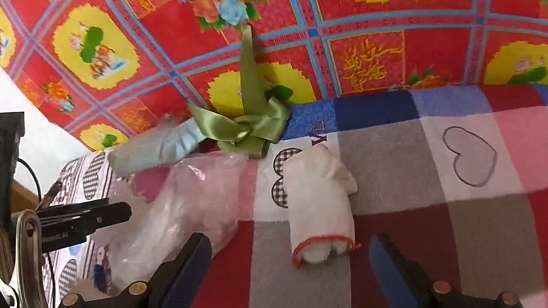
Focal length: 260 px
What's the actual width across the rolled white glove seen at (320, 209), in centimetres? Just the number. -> 4
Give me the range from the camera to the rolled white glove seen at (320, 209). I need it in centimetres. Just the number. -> 16
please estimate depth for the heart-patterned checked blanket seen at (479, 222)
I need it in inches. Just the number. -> 6
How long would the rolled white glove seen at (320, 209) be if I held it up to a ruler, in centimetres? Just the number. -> 8
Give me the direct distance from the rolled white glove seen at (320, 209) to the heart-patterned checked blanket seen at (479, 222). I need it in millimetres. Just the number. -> 116
